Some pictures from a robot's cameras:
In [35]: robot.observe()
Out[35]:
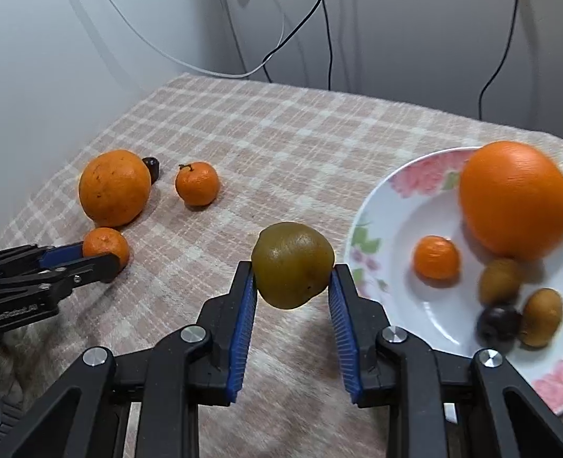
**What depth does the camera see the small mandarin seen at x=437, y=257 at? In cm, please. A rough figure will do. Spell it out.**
Sixteen centimetres

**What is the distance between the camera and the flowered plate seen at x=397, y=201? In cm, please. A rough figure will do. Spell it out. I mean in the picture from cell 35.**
Nineteen centimetres

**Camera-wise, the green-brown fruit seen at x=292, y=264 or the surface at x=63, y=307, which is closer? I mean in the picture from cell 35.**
The green-brown fruit seen at x=292, y=264

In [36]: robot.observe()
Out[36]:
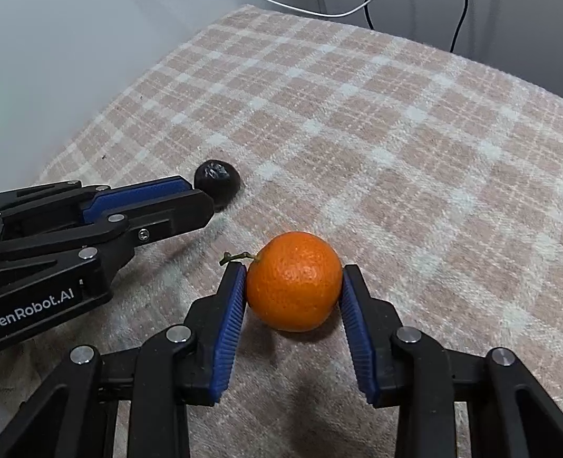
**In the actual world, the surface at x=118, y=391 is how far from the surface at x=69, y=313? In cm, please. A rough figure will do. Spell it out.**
Three centimetres

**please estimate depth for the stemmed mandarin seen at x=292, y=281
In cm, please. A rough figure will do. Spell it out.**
Ten centimetres

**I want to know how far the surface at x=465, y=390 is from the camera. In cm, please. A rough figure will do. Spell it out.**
Seven centimetres

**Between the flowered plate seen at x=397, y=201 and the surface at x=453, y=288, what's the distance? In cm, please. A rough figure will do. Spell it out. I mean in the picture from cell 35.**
Six centimetres

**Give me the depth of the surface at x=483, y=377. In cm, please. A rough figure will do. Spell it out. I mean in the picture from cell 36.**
Seven centimetres

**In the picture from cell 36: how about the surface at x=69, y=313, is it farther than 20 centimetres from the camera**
No

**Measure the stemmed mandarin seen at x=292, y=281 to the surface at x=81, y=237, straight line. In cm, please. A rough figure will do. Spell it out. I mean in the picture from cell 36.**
Eight centimetres

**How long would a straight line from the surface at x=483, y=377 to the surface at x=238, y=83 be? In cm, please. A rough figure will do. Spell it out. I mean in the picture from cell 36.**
Twenty-four centimetres

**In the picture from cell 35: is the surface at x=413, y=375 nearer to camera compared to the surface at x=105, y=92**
Yes

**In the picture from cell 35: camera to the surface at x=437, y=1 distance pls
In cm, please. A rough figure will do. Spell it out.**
Thirty centimetres

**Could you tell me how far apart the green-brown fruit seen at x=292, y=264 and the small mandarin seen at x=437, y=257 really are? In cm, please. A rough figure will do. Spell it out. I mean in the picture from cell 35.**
Ten centimetres

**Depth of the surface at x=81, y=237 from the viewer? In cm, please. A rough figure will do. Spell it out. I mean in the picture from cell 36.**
Ten centimetres

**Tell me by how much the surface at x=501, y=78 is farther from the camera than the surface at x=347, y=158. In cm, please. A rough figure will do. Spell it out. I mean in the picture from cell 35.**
Six centimetres

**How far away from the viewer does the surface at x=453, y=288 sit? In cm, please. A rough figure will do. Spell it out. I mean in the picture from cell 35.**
Seventeen centimetres

